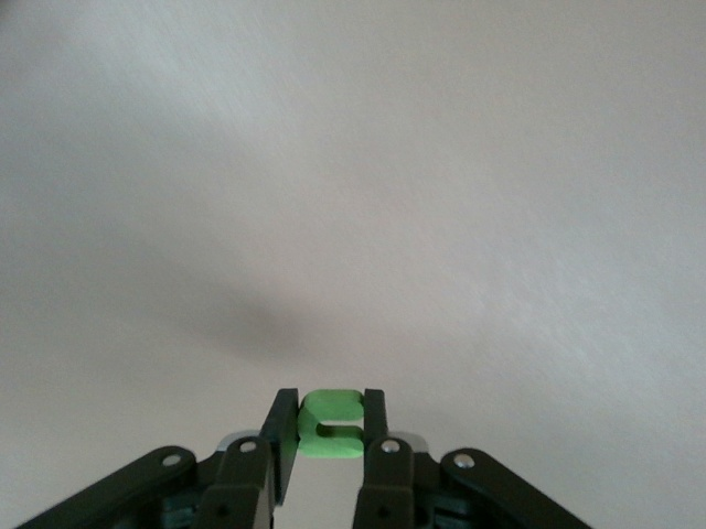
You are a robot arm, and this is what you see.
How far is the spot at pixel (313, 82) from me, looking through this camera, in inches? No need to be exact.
Around 8 inches.
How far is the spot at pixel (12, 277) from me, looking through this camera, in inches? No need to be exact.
Around 9 inches.
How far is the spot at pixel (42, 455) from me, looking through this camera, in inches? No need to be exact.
Around 9 inches.
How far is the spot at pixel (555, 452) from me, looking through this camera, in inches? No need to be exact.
Around 9 inches.
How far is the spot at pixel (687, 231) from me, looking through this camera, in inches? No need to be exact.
Around 9 inches.
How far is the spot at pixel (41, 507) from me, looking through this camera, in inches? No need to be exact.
Around 9 inches.
